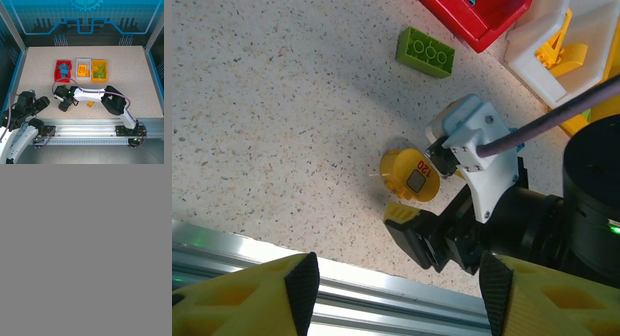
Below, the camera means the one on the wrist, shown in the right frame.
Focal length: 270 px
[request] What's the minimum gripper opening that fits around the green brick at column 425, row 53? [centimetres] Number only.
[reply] 3.8
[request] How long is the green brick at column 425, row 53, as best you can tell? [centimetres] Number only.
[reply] 6.8
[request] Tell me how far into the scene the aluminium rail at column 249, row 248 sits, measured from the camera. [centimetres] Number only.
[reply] 23.3
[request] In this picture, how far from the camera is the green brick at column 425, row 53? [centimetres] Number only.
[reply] 29.3
